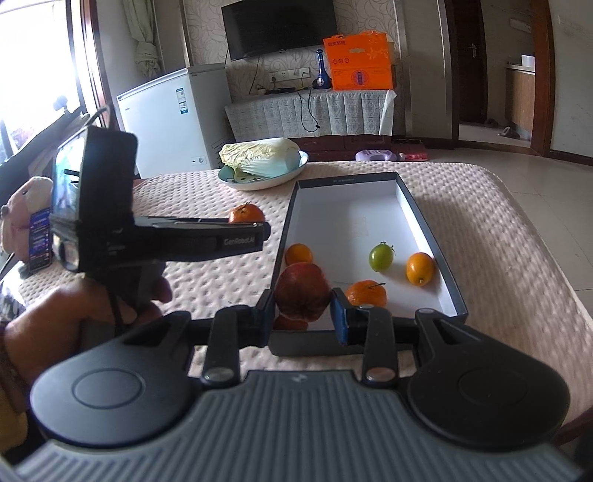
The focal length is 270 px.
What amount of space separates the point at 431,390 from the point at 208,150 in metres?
2.073

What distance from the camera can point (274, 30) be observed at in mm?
1750

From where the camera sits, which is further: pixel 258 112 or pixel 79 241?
pixel 258 112

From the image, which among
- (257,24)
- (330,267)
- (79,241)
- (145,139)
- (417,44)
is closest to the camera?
(79,241)

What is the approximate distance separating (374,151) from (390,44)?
0.769m

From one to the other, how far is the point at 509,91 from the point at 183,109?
136.23 inches

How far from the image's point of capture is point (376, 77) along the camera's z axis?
1497 millimetres

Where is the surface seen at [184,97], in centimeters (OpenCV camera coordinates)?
(-82.9, -92.2, 166.5)

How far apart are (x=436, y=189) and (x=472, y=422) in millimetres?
484

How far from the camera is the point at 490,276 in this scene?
0.263 meters

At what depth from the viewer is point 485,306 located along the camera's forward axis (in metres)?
0.230

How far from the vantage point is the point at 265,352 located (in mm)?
238

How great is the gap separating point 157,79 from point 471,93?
328.5 centimetres

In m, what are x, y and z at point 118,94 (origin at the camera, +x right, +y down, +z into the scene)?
(-1.673, -1.213, 1.881)

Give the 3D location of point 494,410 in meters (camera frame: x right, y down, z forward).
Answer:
(0.039, 0.037, 0.036)

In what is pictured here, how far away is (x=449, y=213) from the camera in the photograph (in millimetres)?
384

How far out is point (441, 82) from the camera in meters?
1.687

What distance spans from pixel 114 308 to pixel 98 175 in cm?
7.9

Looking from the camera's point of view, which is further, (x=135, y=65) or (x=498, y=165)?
(x=135, y=65)

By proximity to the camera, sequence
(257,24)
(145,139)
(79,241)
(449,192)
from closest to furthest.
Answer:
(79,241) → (449,192) → (257,24) → (145,139)

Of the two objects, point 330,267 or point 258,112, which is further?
point 258,112

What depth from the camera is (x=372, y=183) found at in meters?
0.446

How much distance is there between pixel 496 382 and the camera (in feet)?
0.144
